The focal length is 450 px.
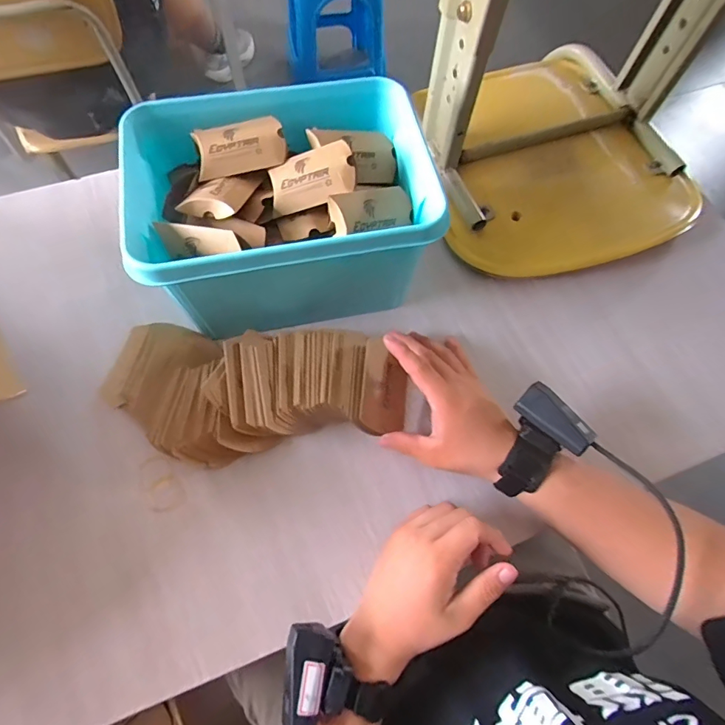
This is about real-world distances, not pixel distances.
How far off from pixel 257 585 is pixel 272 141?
0.412 metres

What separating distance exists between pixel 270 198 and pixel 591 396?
0.392 metres

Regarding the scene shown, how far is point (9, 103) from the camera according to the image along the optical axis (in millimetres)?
1001

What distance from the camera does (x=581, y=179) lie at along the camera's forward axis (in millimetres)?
559

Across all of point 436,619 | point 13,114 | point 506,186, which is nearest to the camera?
point 436,619

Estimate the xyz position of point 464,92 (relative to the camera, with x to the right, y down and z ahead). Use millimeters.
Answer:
(108, -285, 471)

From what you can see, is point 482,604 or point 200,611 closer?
point 482,604

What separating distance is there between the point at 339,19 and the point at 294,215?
176.3 cm

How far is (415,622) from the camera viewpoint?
1.132 ft

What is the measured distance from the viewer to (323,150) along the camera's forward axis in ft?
1.353

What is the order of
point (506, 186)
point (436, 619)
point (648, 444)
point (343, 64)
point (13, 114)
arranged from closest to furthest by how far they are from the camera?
point (436, 619), point (648, 444), point (506, 186), point (13, 114), point (343, 64)

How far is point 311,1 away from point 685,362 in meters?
1.568

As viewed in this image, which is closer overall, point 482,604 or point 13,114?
point 482,604

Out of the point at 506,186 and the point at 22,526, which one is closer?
the point at 22,526

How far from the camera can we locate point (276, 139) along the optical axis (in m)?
0.423

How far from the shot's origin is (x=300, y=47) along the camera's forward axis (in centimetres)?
153.8

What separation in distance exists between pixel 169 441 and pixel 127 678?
199 mm

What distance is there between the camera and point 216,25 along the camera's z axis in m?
1.576

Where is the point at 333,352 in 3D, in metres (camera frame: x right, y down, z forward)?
(-0.030, -0.010, 0.456)

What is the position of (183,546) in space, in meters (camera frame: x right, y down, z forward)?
(-0.167, 0.172, 0.416)

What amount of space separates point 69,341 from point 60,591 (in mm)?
252

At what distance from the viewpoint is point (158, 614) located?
39.7 centimetres

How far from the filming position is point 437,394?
413 millimetres
